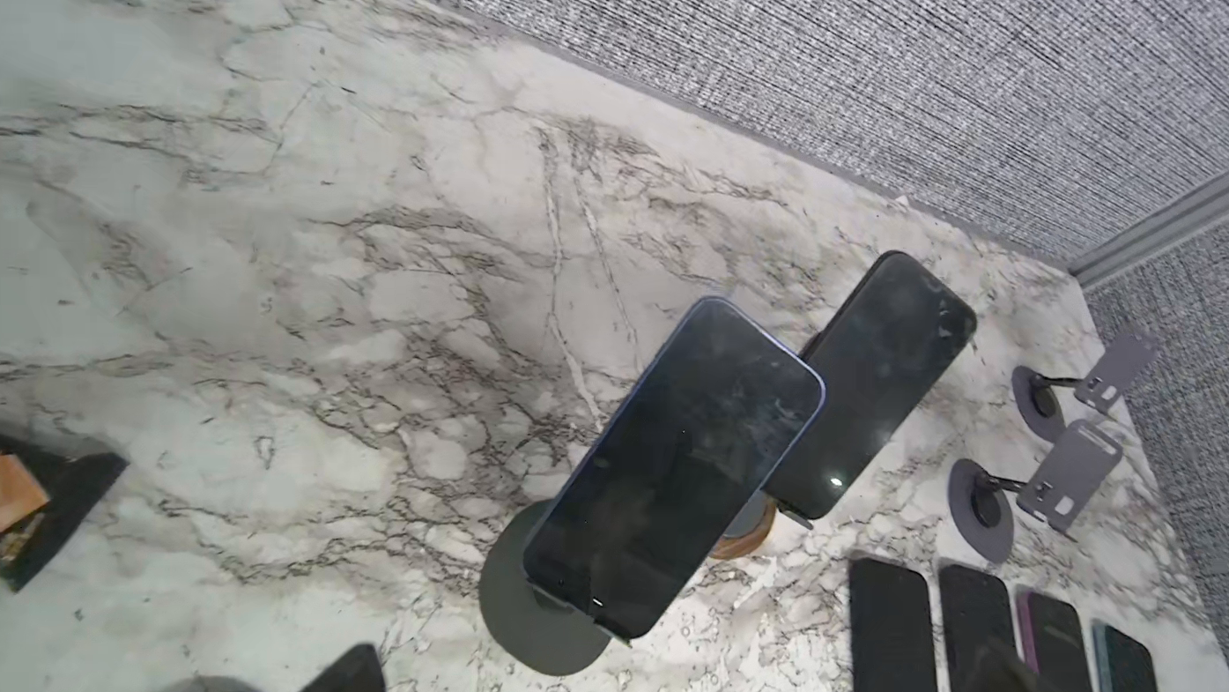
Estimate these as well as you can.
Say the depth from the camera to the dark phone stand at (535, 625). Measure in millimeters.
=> 309mm.
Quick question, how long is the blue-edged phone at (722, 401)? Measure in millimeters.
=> 141mm end to end.
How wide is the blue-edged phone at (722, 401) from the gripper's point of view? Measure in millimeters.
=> Something like 67mm.
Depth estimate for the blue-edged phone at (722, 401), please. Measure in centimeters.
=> The depth is 24.8cm.
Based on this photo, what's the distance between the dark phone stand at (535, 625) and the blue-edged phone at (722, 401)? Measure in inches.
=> approx 6.3in
